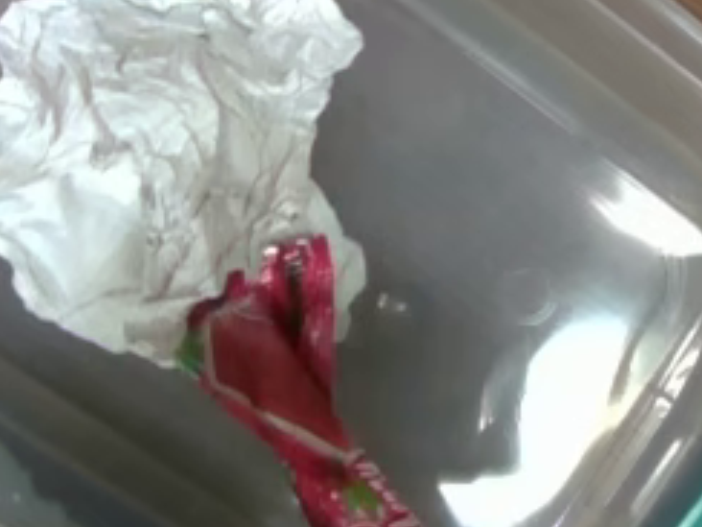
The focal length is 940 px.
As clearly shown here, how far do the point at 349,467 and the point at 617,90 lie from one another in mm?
150

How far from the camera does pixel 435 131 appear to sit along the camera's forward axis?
310 mm

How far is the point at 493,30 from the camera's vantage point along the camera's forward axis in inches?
12.07

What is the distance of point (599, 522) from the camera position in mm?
300

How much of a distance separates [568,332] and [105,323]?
0.139m

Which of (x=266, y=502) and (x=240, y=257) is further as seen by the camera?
(x=266, y=502)

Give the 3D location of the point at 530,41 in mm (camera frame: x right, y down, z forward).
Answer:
(59, -73, 305)

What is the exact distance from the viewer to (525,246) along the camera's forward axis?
1.007 feet

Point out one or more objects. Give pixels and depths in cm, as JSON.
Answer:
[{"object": "crumpled white napkin", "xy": [145, 151], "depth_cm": 27.5}, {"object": "twisted red wrapper", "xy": [346, 496], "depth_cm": 24.0}]

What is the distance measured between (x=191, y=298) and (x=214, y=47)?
7.5 centimetres

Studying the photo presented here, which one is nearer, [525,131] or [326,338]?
[326,338]

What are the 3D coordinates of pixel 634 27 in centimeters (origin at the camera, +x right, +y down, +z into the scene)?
(8.1, -6.8, 26.0)

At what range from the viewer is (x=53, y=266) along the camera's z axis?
28.0cm

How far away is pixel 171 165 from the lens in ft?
0.902

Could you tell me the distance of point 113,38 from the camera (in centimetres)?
28.3

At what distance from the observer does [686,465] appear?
298 millimetres

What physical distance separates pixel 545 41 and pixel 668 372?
11.8 cm

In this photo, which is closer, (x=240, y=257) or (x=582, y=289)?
(x=240, y=257)
